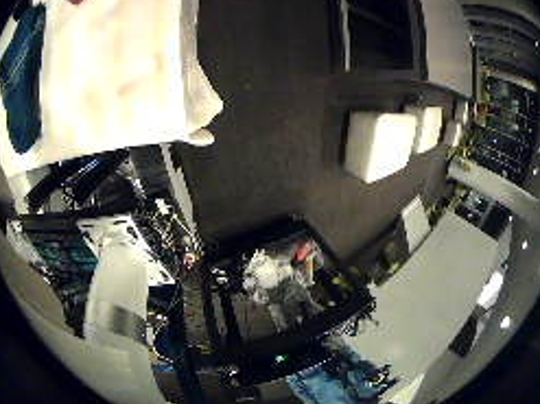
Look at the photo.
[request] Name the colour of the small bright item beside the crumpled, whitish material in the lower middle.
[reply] Red or orange-red
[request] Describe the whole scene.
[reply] This is a wide, fisheye-style view of a cluttered indoor space. Pale surfaces and a tangle of wires and equipment surround an open patch of floor, with a couple of white box-like objects on the right. A dark-edged tray or bin holding a crumpled, whitish item sits near the lower middle.
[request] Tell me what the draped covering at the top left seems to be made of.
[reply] White fabric or paper
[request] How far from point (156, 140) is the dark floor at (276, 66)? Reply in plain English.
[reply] About 80.3 cm apart.
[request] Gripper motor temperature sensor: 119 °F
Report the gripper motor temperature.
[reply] The gripper motor temperature is 119 °F.
